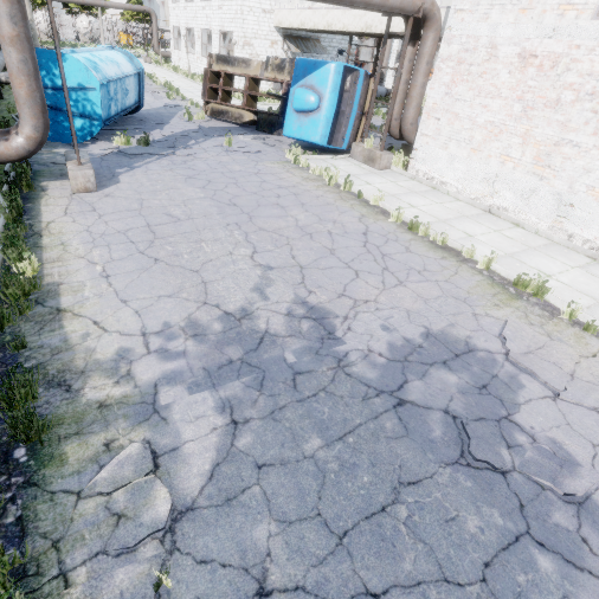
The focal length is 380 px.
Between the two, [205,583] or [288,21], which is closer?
[205,583]

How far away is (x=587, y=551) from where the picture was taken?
3.85 meters

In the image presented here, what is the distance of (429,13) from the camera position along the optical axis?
11522 mm

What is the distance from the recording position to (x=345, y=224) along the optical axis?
371 inches

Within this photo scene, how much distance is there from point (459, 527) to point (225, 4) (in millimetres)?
32950

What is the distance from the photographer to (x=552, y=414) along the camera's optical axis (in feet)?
17.0

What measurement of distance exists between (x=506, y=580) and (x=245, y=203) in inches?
340

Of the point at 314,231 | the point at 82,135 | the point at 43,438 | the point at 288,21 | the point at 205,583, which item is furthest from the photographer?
the point at 288,21

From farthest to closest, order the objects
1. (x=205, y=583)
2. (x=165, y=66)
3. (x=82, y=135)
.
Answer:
(x=165, y=66)
(x=82, y=135)
(x=205, y=583)

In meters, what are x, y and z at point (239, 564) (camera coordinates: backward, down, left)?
(-3.35, 2.21, 0.51)

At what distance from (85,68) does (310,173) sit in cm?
794

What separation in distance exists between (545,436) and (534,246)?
628 centimetres

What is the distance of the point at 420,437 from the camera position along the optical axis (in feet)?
15.1

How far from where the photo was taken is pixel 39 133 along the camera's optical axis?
320 inches

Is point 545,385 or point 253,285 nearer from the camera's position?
point 545,385

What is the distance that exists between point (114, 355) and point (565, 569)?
5278mm

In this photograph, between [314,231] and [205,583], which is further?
[314,231]

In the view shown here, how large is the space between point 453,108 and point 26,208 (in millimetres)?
12123

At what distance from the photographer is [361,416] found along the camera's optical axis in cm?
475

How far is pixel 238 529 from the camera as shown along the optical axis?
355cm

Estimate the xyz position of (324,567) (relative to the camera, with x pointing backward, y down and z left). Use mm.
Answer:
(-3419, 2267, -207)

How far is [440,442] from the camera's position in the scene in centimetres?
460

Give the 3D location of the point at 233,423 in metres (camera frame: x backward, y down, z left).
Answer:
(-4.43, 1.40, 0.76)
